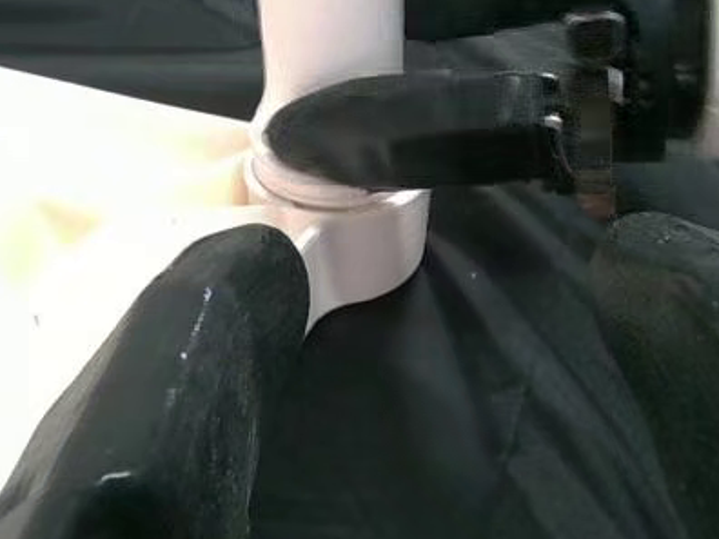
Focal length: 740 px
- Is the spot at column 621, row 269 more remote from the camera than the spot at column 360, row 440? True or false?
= false
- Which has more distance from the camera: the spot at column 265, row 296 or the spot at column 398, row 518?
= spot at column 398, row 518
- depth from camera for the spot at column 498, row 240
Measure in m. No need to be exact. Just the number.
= 0.26
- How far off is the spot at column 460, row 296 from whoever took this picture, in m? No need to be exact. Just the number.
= 0.25
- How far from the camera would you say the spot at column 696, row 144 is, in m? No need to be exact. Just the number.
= 0.17
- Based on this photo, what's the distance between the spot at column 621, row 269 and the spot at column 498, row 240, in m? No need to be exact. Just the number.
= 0.18
